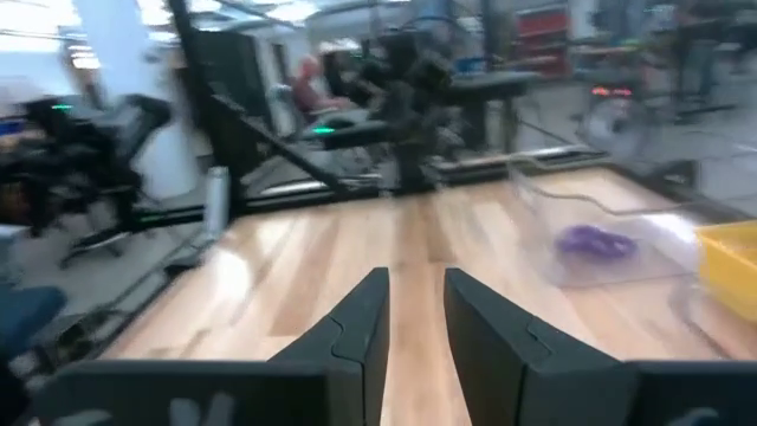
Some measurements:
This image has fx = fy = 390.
The forward offset of the yellow basket @ 729,240 from the gripper's fingertips along the gripper's axis is 0.222 metres.
In the pointing direction, the distance still to close between the jaws and the purple keychain @ 584,238 is 0.313 metres.
Seen from the wrist camera, the yellow basket @ 729,240 is offset from the fingertips by 0.306 metres to the right.
With respect to the fingers, the purple keychain @ 584,238 is located on the right.
